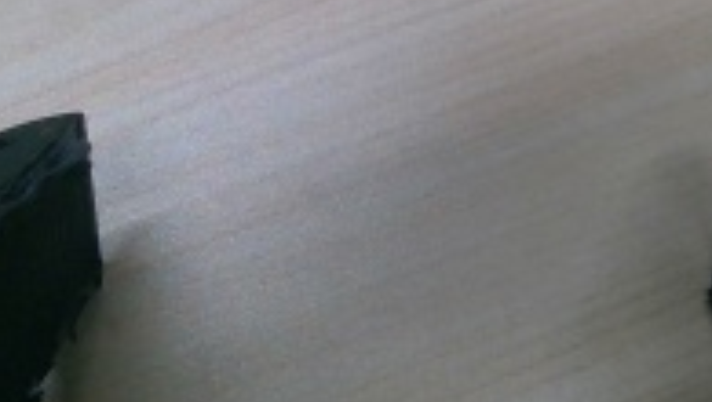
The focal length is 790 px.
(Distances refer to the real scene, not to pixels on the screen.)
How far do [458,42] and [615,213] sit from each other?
37 mm

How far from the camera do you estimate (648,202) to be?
11.9 centimetres

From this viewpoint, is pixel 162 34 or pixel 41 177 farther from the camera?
pixel 162 34

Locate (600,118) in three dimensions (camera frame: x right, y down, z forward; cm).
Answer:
(3.9, -1.3, 12.5)

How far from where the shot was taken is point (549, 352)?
0.372 ft

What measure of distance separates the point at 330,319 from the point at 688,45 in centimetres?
7.5

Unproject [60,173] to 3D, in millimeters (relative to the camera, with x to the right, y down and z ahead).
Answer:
(-32, -3, 84)

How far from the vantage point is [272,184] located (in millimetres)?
119

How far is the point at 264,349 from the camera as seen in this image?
11.0cm

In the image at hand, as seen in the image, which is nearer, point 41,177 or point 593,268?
point 41,177

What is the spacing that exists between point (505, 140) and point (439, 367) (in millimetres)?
36

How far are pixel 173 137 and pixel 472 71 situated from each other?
0.160ft

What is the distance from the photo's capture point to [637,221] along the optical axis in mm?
118

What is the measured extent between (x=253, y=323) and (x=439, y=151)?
1.50 inches

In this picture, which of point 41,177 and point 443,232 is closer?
point 41,177

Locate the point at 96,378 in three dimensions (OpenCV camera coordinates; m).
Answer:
(-0.035, 0.024, 0.109)

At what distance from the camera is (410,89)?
126 millimetres

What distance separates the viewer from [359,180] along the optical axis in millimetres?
119

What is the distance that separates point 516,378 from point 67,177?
0.215 feet

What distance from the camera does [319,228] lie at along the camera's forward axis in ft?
0.378

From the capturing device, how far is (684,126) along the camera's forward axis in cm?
12.4
